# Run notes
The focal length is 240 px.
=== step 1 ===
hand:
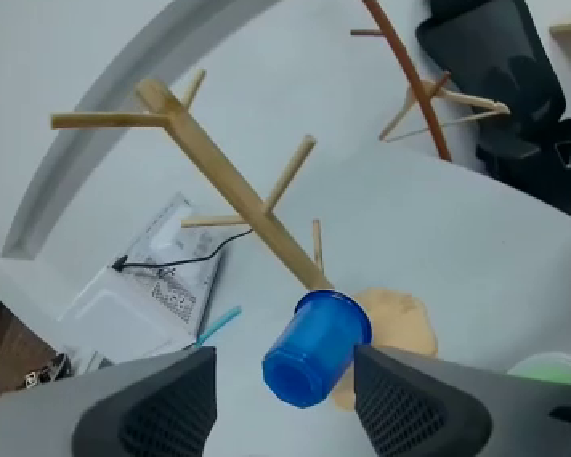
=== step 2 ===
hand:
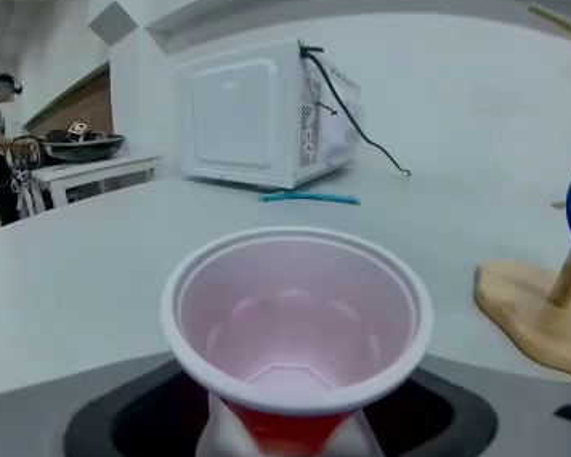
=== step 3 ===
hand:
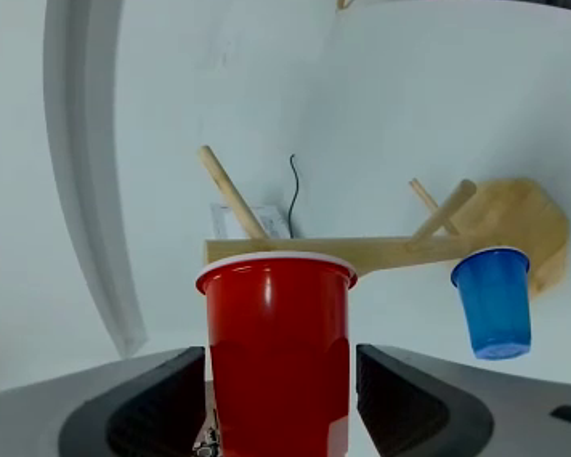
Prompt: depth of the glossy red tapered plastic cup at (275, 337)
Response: 7.0 centimetres.

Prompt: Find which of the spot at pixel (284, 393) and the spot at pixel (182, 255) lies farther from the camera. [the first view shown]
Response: The spot at pixel (182, 255).

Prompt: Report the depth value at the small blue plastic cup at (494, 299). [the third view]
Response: 15.0 centimetres.

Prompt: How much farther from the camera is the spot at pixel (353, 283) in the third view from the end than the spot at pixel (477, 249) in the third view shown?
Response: 18.7 centimetres.

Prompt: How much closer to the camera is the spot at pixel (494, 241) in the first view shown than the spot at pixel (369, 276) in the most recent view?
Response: 22.5 centimetres.

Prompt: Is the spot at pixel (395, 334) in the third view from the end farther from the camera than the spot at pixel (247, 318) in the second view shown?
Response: Yep.

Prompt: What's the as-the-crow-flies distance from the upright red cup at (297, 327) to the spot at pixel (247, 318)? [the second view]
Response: 2.5 centimetres.

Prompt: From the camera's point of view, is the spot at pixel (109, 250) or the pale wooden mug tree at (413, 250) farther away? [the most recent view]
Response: The spot at pixel (109, 250).

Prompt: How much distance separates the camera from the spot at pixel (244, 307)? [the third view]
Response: 7.5 centimetres.

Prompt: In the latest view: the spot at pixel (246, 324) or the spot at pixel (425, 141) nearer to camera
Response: The spot at pixel (246, 324).

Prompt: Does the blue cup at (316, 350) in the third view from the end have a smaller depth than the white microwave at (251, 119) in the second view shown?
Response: Yep.

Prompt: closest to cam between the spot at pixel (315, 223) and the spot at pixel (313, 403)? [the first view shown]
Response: The spot at pixel (313, 403).

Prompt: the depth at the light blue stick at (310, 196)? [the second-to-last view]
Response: 41.7 centimetres.

